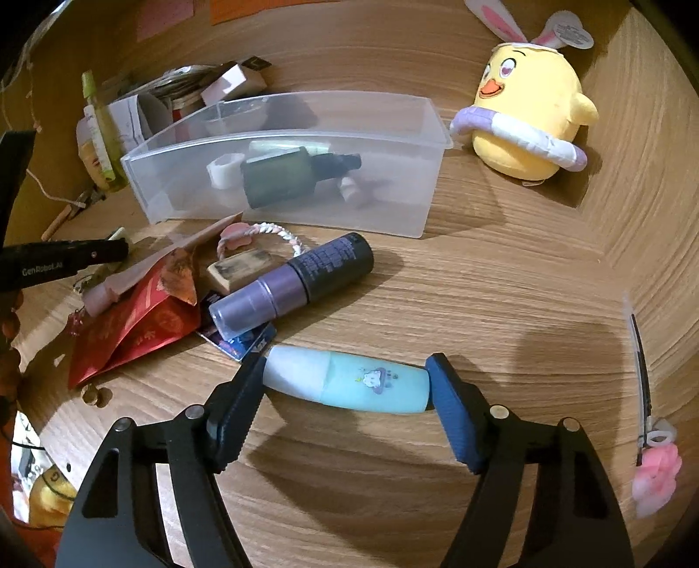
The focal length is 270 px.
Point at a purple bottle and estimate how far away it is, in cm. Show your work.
Location: (338, 263)
Edge pixels: (283, 265), (302, 306)
Apparent size = √((302 - 283)² + (306 - 265)²) = 45 px
Physical size ≈ 2.2 cm
Distance from the camera = focal length · physical size / apparent size = 270 · 2.2 / 45 = 13.2 cm
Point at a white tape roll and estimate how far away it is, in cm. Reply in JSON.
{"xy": [224, 170], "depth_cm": 16.4}
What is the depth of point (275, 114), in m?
0.26
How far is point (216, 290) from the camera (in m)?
0.14
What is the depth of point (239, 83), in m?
0.26
